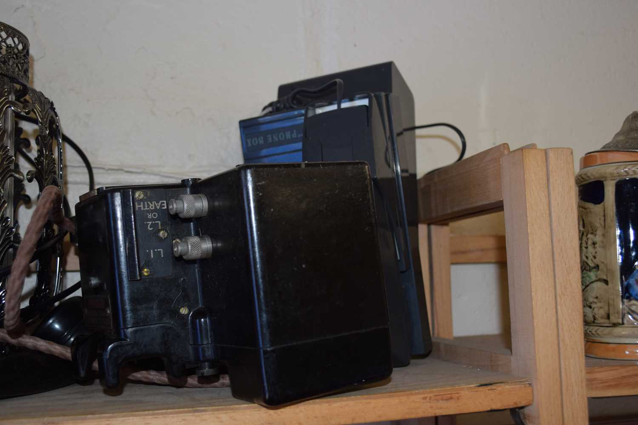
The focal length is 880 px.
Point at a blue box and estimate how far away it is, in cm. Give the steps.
Location: (273, 137)
Opposite edges: (242, 146), (303, 129)
Size in the image = sqrt((303 - 242)^2 + (146 - 129)^2) = 63 px
Actual size: about 5.5 cm
Distance = focal length * actual size / size in the image = 880 * 5.5 / 63 = 76.8 cm
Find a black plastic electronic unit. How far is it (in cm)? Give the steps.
Location: (238, 279)
Opposite edges: (80, 271), (381, 287)
Size in the image = sqrt((381 - 80)^2 + (287 - 271)^2) = 301 px
Actual size: about 19.9 cm
Distance = focal length * actual size / size in the image = 880 * 19.9 / 301 = 58.2 cm
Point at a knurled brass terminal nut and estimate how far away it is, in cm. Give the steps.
Location: (189, 206)
Opposite edges: (168, 207), (207, 205)
Size in the image = sqrt((207 - 168)^2 + (207 - 205)^2) = 39 px
Actual size: about 2.6 cm
Distance = focal length * actual size / size in the image = 880 * 2.6 / 39 = 58.7 cm
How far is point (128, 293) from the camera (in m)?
0.584
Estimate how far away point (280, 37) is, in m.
0.895
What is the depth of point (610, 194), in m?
0.677
